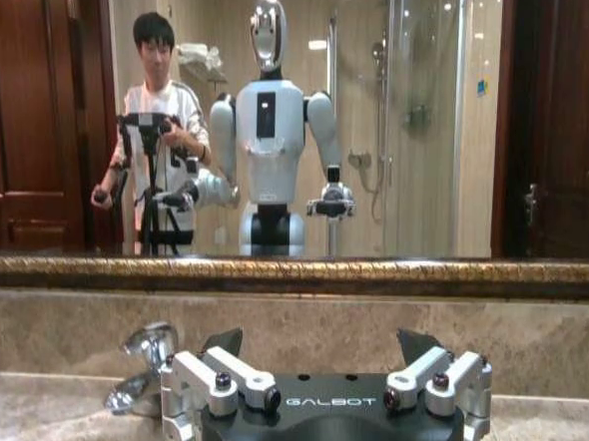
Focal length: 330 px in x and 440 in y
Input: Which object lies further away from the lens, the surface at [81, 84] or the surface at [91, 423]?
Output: Measured from the camera, the farther of the surface at [81, 84] and the surface at [91, 423] is the surface at [81, 84].
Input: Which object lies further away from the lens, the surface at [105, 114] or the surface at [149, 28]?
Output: Measured from the camera, the farther of the surface at [105, 114] and the surface at [149, 28] is the surface at [105, 114].
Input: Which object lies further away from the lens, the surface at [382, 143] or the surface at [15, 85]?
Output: Measured from the camera, the farther of the surface at [382, 143] and the surface at [15, 85] is the surface at [382, 143].
